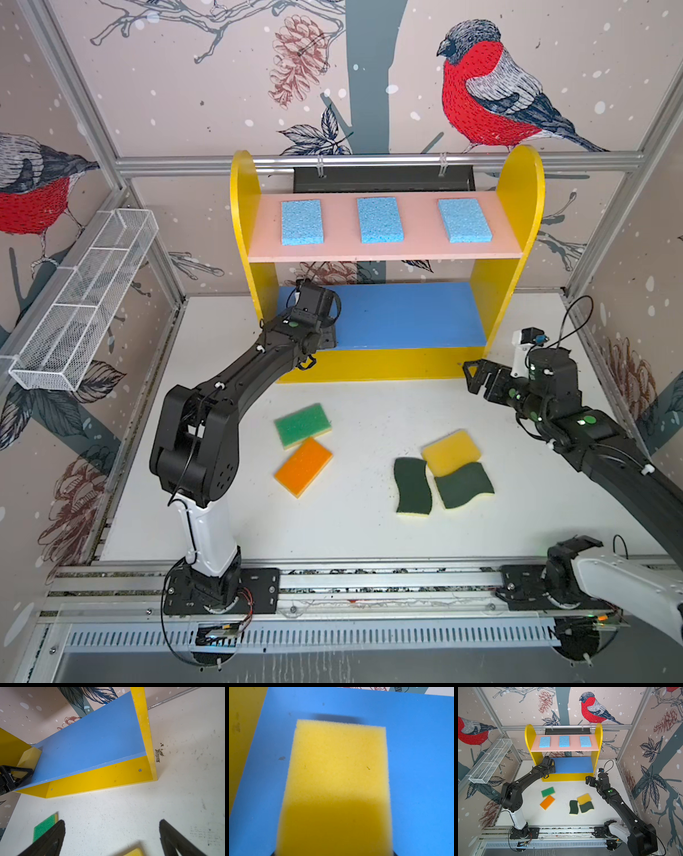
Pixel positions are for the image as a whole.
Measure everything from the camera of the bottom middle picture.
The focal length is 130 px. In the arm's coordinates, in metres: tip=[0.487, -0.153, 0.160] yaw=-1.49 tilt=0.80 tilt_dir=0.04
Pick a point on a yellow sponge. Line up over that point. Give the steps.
Yellow sponge: at (336, 800)
Going straight down, the gripper lands at: (331, 846)
Gap right in the image ≈ 0.001 m
Gap up in the image ≈ 0.028 m
Image right, in the arm's axes = (cos(yaw), sin(yaw)) = (cos(-1.49), sin(-1.49)) = (0.081, -0.997)
Image up, in the arm's axes = (-sin(yaw), cos(yaw)) = (0.997, 0.081)
Move = gap right × image right + gap up × image up = 0.001 × (0.081, -0.997) + 0.028 × (0.997, 0.081) = (0.028, 0.001) m
Goal = tip + move = (0.487, -0.153) + (0.028, 0.001) = (0.515, -0.152) m
Distance to move = √(0.028² + 0.001²) = 0.028 m
Already lined up (within 0.02 m)? 0.028 ≥ 0.02, so no
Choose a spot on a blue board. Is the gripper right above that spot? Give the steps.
Blue board: at (444, 781)
Going straight down, the gripper lands at: (331, 846)
Gap right in the image ≈ 0.105 m
Gap up in the image ≈ 0.049 m
Image right, in the arm's axes = (cos(yaw), sin(yaw)) = (cos(-1.49), sin(-1.49)) = (0.081, -0.997)
Image up, in the arm's axes = (-sin(yaw), cos(yaw)) = (0.997, 0.081)
Move = gap right × image right + gap up × image up = 0.105 × (0.081, -0.997) + 0.049 × (0.997, 0.081) = (0.057, -0.101) m
Goal = tip + move = (0.487, -0.153) + (0.057, -0.101) = (0.544, -0.254) m
Distance to move = √(0.057² + (-0.101)²) = 0.116 m
Lined up (within 0.02 m)? 0.116 ≥ 0.02, so no
